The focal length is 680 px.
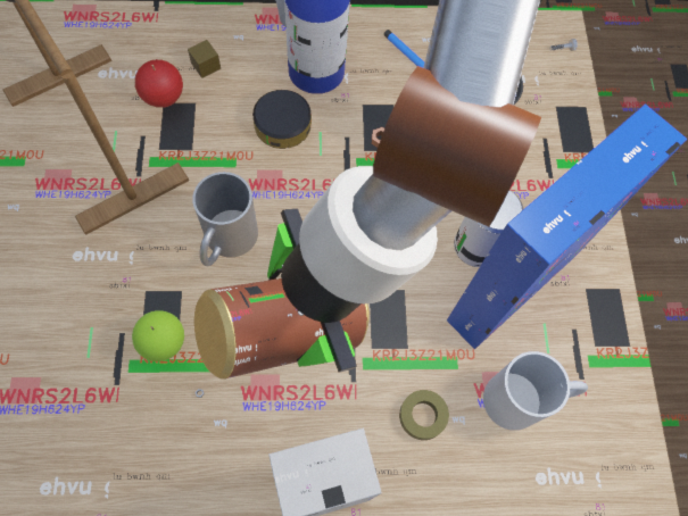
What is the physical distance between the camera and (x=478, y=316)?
814mm

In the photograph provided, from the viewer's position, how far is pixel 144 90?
38.05 inches

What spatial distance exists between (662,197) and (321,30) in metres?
1.384

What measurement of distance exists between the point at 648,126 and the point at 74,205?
0.737 metres

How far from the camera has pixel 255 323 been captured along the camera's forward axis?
0.473m

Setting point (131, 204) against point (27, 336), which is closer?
point (27, 336)

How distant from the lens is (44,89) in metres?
1.009

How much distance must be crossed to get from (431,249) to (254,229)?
52.8 cm

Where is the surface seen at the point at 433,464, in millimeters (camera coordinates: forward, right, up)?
(836, 111, -256)

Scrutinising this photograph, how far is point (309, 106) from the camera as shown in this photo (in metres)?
1.028

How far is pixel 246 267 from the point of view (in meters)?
0.924

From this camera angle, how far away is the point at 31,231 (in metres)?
0.930

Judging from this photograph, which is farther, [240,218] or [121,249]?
[121,249]

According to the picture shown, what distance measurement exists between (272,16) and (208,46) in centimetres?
13.2

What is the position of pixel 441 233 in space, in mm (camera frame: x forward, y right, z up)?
(956, 139, 35)

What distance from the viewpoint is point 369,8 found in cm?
110.5

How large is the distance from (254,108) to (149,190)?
0.191 metres

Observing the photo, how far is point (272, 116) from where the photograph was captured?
0.977m

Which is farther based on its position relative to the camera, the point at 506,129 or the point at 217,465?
the point at 217,465

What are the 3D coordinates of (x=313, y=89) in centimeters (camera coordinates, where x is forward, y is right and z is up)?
(102.6, -4.7, 25.6)

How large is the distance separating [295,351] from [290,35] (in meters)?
0.587

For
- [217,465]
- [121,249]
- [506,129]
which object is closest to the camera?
[506,129]

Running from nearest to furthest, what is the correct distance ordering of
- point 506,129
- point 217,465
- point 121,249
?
point 506,129 → point 217,465 → point 121,249
